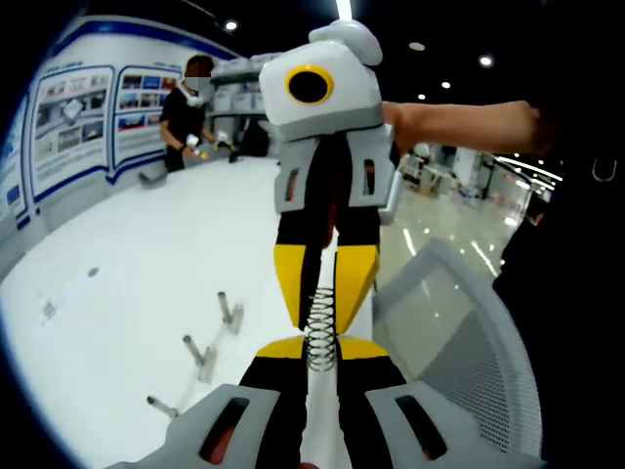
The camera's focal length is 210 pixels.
**Say how much deeper point (249, 81) sits than point (351, 282).**
2.050 m

**Say how much deeper point (465, 169) sits than point (253, 178).**
3.598 m

**Say how much deeper point (391, 282) sits than point (281, 275).**
0.236 m

**Estimate the distance between the camera and point (238, 293).**
0.331 m

